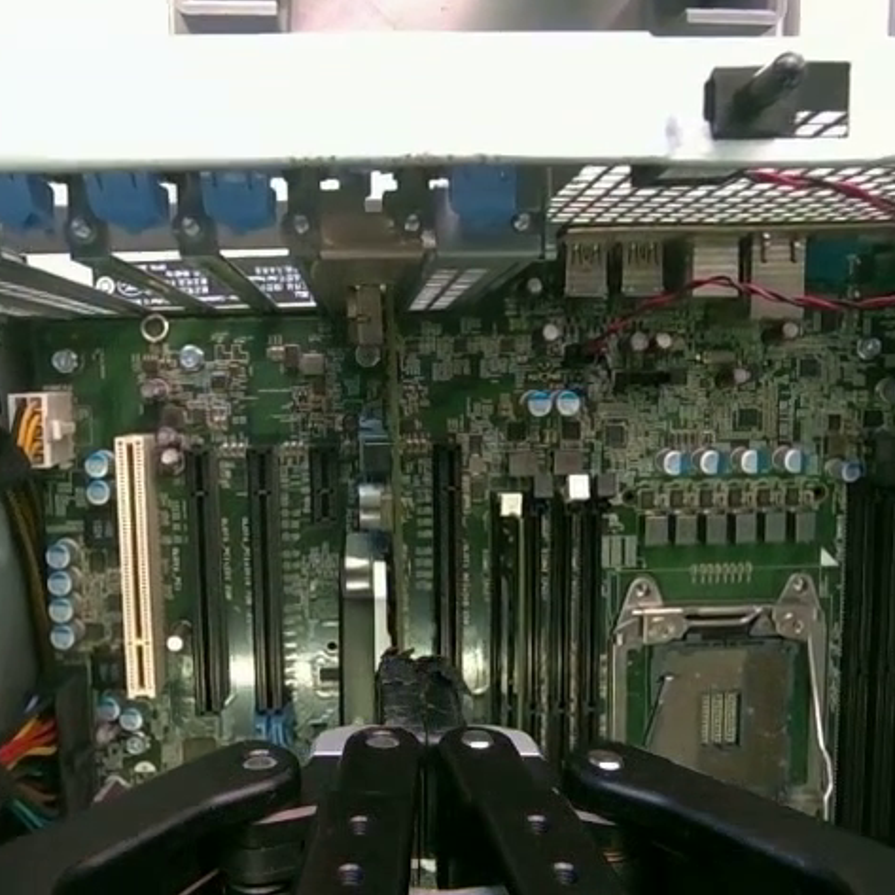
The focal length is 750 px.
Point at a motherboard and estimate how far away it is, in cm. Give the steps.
Position in the image: (600, 523)
Endpoints: (46, 498), (847, 535)
Size in pixels = sqrt((847 - 46)^2 + (535 - 498)^2) = 802 px
Real size: about 27.5 cm
Distance = focal length * real size / size in pixels = 750 * 27.5 / 802 = 25.7 cm
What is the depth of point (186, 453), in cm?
24.2
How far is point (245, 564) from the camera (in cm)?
25.2
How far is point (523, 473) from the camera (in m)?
0.249
